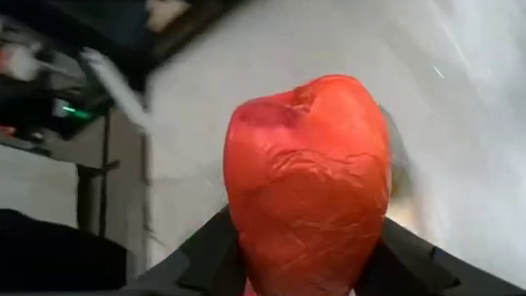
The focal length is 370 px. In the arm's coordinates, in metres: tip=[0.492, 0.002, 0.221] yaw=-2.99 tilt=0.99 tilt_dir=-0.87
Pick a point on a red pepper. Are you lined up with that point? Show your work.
Red pepper: at (308, 193)
Where the gripper would land if lowered straight down: (456, 279)
Gap right in the image ≈ 0.023 m (as if seen from straight overhead; perspective puts the point's pixel left of the landing spot)
Gap up in the image ≈ -0.006 m (as if seen from straight overhead; perspective puts the point's pixel above the landing spot)
Image right, in the arm's axes = (cos(yaw), sin(yaw)) = (cos(-2.99), sin(-2.99)) = (-0.989, -0.151)
Image up, in the arm's axes = (-sin(yaw), cos(yaw)) = (0.151, -0.989)
Move = gap right × image right + gap up × image up = 0.023 × (-0.989, -0.151) + (-0.006) × (0.151, -0.989) = (-0.024, 0.002) m
Target = tip + move = (0.492, 0.002) + (-0.024, 0.002) = (0.468, 0.004) m
Distance to move = √((-0.024)² + 0.002²) = 0.024 m
Lined up (within 0.02 m)? 0.024 ≥ 0.02, so no
